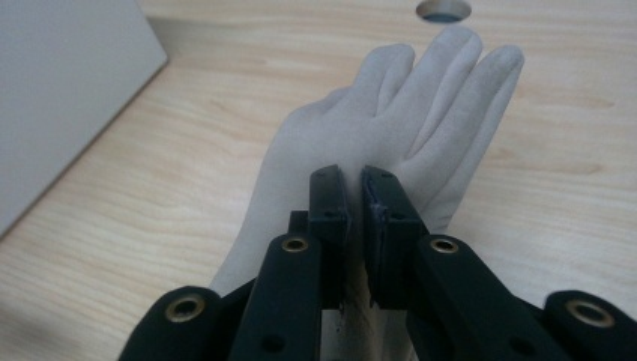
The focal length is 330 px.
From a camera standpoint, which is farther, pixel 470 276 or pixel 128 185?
pixel 128 185

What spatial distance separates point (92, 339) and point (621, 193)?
0.981 ft

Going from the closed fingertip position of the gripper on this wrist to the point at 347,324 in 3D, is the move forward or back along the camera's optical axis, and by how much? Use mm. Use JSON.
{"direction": "back", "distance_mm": 28}

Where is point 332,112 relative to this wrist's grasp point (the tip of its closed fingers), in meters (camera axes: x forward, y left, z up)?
(0.006, 0.003, 0.031)

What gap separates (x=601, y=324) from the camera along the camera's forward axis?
2.04 inches

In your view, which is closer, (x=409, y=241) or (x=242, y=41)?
(x=409, y=241)

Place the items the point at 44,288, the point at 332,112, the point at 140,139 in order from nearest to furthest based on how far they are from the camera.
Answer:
the point at 332,112, the point at 44,288, the point at 140,139

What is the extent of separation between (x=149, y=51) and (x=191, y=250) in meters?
0.197

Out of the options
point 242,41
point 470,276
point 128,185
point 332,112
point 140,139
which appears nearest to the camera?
point 470,276

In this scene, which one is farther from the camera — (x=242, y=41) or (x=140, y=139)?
(x=242, y=41)

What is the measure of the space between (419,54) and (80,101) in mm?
269

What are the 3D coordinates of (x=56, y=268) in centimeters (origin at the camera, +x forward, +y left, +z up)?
(19.8, 16.0, -5.4)

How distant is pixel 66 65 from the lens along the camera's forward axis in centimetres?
22.8

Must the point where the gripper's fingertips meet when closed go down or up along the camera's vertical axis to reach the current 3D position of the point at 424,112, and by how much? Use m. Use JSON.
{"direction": "up", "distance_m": 0.030}

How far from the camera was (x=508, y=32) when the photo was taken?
0.908 ft

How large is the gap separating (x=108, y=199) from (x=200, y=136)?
76 mm

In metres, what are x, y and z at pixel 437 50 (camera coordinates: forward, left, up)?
(0.133, -0.049, 0.053)

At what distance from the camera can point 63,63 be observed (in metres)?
0.226

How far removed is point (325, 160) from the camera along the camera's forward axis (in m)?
0.105

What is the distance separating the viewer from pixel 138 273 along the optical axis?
19.0 cm

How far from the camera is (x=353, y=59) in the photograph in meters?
0.281

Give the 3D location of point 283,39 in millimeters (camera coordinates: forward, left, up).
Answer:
(311, 33, 134)

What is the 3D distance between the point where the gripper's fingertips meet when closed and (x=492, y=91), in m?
0.065

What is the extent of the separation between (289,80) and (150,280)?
18.2 centimetres

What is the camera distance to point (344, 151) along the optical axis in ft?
0.342

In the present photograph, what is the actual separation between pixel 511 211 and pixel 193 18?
0.358m

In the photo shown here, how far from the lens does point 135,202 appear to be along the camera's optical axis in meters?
0.220
